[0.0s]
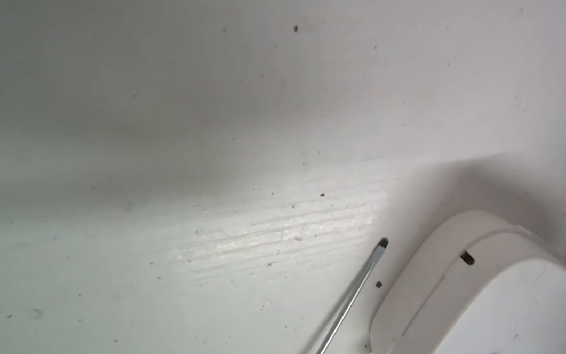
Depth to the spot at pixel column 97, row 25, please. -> 108 mm
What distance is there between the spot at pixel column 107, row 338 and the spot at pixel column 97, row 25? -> 98 mm
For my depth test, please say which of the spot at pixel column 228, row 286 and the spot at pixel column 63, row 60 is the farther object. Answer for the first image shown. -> the spot at pixel column 228, row 286
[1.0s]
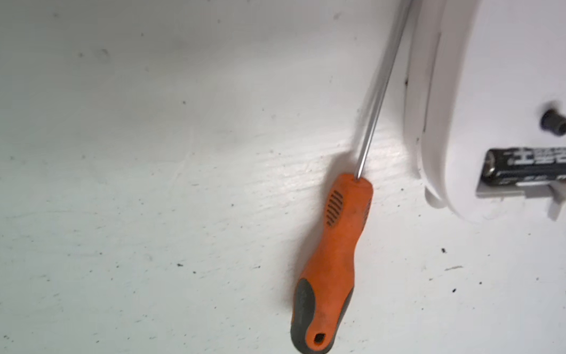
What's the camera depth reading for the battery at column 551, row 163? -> 104 mm
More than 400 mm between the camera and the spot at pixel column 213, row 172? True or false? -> false
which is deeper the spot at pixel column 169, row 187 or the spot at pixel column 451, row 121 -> the spot at pixel column 169, row 187
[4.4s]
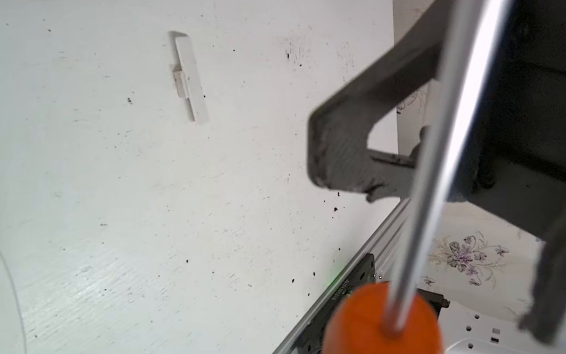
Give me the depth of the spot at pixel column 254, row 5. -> 334 mm
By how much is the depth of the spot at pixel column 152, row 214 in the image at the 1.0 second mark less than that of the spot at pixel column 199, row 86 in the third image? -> 135 mm
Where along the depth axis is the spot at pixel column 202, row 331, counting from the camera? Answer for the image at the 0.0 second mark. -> 148 mm
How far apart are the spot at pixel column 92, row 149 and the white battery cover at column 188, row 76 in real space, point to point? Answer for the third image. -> 79 mm
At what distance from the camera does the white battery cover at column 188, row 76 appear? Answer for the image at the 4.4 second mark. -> 284 mm
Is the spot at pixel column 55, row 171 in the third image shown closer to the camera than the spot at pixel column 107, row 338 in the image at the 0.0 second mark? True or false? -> false
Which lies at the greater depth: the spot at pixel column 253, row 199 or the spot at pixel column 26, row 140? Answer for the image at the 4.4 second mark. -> the spot at pixel column 253, row 199
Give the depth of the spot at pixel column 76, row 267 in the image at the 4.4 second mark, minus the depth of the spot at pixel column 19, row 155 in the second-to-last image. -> 94 mm
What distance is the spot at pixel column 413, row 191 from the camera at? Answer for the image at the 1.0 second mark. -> 153 mm
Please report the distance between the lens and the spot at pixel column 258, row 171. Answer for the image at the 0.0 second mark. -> 128 mm
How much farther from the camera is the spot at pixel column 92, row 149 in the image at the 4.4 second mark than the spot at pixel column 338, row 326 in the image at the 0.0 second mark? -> 85 mm
